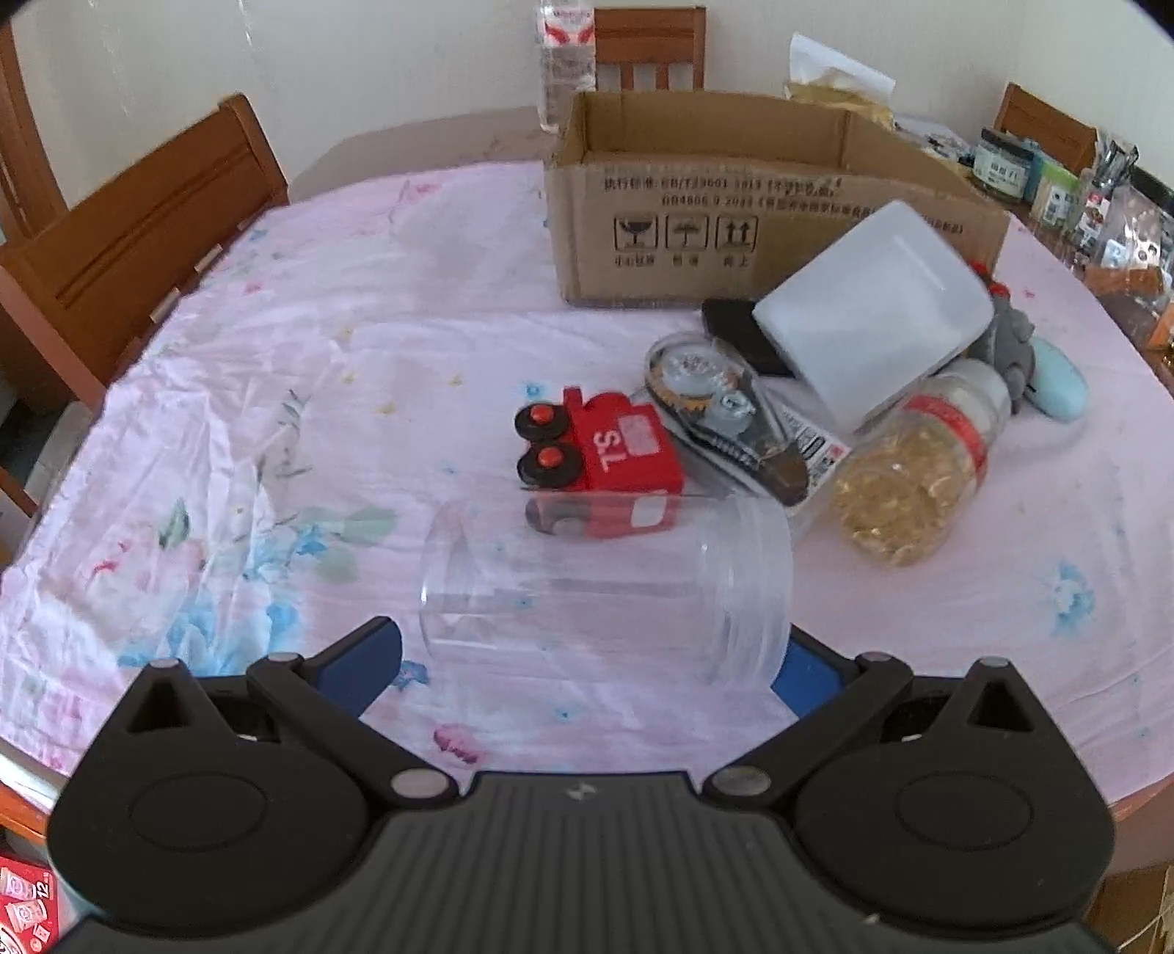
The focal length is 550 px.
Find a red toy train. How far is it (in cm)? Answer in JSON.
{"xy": [605, 445], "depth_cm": 17.6}
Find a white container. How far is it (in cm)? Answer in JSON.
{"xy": [890, 303], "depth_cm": 17.6}
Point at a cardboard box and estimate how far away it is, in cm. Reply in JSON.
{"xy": [679, 197], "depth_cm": 21.7}
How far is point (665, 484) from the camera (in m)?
0.170
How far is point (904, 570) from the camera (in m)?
0.169
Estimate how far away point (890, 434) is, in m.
0.160
